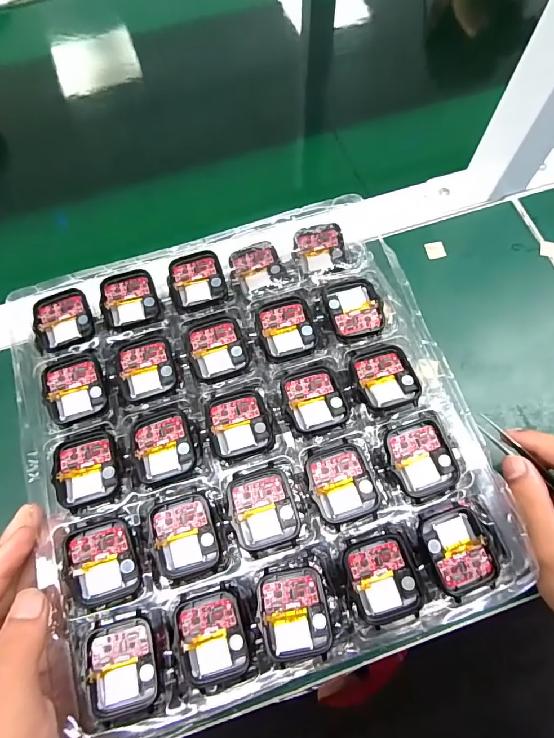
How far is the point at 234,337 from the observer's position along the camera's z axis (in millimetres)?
280

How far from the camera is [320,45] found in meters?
0.661

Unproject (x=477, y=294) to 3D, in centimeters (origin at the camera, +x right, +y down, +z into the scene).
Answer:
(17.0, -6.1, 34.4)

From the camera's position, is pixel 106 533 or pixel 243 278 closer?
pixel 106 533

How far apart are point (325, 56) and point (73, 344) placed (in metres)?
0.650

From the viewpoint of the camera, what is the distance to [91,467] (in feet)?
0.802

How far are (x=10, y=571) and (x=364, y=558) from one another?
192 mm

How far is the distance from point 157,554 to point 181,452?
0.196 feet

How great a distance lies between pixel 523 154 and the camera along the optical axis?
339 mm

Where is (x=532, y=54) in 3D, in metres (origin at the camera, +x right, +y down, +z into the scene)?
(0.177, -0.215, 0.296)

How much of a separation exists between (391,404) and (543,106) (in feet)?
0.792

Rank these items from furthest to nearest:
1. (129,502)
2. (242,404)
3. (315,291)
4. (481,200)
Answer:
(481,200)
(315,291)
(242,404)
(129,502)

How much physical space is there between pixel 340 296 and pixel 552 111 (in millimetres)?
208

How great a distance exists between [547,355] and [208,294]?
0.269m

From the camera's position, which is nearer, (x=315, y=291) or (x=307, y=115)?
(x=315, y=291)

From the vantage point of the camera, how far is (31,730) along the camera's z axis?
0.563ft

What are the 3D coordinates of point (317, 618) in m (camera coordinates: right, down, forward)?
(0.022, 0.134, 0.202)

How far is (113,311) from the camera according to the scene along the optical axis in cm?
29.0

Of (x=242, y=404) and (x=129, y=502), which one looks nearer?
(x=129, y=502)

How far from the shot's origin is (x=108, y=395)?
0.862 feet

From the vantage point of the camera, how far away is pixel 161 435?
0.824 feet

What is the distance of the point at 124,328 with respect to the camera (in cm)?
28.4

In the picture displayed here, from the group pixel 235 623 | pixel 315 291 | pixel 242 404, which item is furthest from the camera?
pixel 315 291
